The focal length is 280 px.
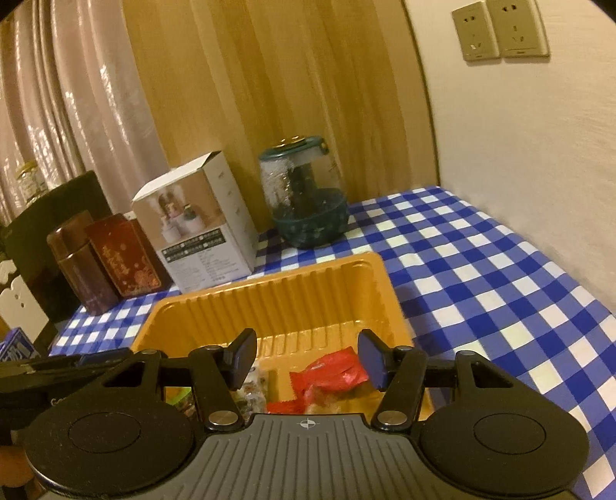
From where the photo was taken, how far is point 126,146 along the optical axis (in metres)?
1.129

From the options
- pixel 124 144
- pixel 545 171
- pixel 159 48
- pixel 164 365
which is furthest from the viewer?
pixel 124 144

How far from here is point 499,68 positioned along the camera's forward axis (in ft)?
0.789

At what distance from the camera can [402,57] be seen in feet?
1.324

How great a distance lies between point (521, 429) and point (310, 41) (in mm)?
541

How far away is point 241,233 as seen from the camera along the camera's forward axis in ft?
1.450

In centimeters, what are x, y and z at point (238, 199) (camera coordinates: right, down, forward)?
(-11.8, -11.5, 47.5)

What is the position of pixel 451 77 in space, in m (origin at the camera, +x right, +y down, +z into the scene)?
(0.236, -0.309, 0.350)

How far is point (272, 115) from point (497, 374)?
1.612 feet

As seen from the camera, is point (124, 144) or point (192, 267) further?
point (124, 144)

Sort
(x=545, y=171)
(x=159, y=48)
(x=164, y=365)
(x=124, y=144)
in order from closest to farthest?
(x=164, y=365)
(x=545, y=171)
(x=159, y=48)
(x=124, y=144)

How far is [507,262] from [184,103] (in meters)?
0.553

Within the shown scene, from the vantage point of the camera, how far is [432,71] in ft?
1.295

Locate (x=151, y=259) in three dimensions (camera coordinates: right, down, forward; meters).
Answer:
(-0.272, -0.013, 0.452)

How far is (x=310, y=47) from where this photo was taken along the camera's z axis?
386mm

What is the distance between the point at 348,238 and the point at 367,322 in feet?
0.629

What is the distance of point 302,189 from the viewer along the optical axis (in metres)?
0.394

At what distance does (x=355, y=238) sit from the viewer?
0.446 meters

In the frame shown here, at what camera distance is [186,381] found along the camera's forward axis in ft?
0.270

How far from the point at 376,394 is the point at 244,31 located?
21.61 inches

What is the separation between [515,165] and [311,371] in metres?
0.365

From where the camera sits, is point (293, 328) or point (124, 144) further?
point (124, 144)

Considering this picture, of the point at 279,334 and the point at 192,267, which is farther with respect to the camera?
the point at 192,267
